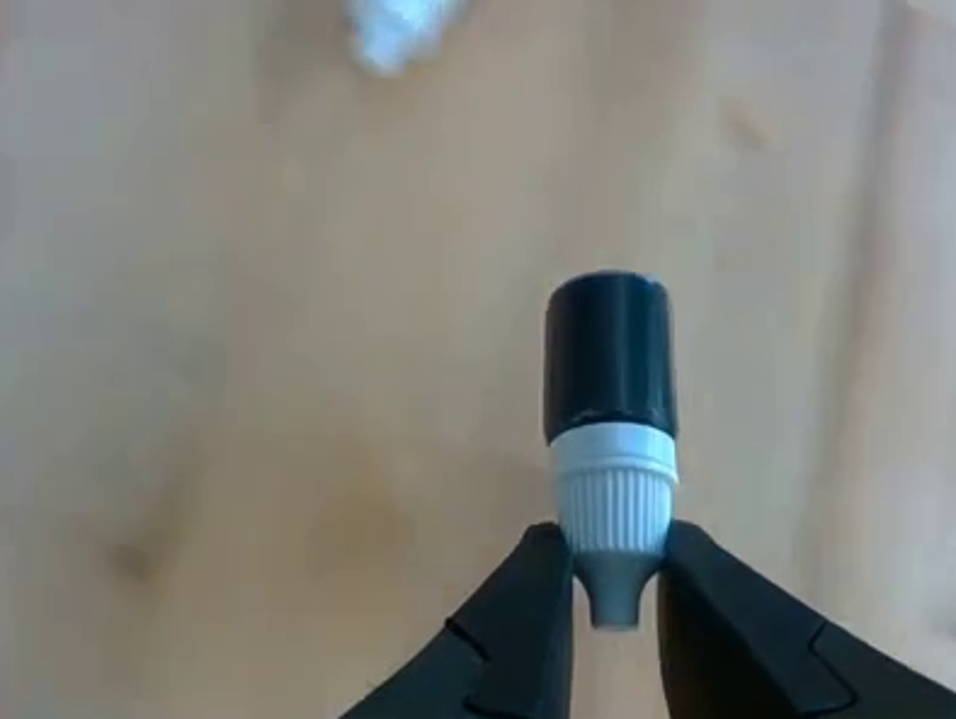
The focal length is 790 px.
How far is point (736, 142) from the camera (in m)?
0.183
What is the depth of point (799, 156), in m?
0.188
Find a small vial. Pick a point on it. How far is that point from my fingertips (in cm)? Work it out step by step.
Where the fingertips would meet: pixel (630, 568), depth: about 10.9 cm
Small vial: pixel (612, 402), depth: about 10.3 cm
Forward = object depth - fingertip depth = 10.3 - 10.9 = -0.6 cm
Right of the fingertips: about -0.3 cm
Down from the fingertips: about -2.3 cm
Total distance = sqrt(forward^2 + right^2 + down^2) = sqrt((-0.6)^2 + (-0.3)^2 + (-2.3)^2) = 2.4 cm
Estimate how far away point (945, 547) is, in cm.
19.7
